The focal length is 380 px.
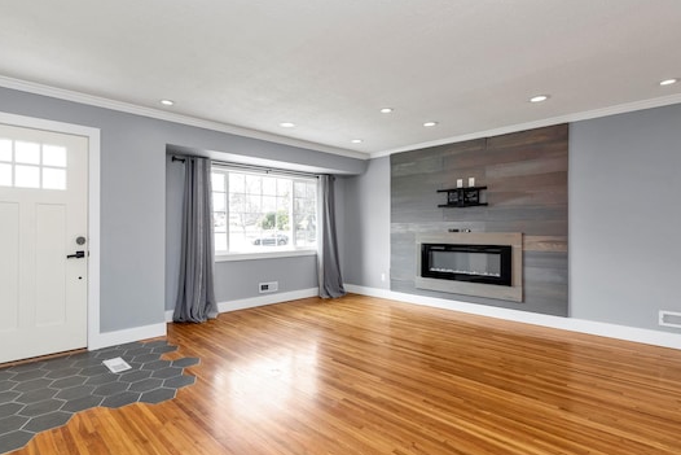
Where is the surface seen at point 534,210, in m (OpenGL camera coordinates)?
(2.44, 0.22, -4.97)

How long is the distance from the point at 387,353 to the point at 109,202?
3209 mm

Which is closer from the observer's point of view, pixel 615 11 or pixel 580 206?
pixel 615 11

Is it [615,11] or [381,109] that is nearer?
[615,11]

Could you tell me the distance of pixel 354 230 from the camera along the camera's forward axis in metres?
7.10

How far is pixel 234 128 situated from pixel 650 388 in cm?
481

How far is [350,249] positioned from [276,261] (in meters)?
1.59

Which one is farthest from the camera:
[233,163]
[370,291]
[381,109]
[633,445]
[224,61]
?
[370,291]

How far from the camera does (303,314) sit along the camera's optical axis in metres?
5.40

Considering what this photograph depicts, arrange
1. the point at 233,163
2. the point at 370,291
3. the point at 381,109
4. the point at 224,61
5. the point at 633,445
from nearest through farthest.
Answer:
the point at 633,445 → the point at 224,61 → the point at 381,109 → the point at 233,163 → the point at 370,291

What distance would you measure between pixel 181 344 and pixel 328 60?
10.4ft

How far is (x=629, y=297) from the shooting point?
433 cm

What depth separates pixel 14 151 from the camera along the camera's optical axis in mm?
3230

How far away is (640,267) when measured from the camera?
427 centimetres

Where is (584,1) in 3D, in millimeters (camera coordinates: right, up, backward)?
(1382, 1285, -2224)

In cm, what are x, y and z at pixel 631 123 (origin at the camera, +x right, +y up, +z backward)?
(313, 113, -429)

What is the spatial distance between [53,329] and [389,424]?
318 centimetres

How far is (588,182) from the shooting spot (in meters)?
4.58

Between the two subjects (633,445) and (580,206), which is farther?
(580,206)

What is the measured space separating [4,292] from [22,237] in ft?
1.60

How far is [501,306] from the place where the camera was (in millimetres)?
5288

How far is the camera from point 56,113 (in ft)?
11.3

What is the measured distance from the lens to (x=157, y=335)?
13.6 feet
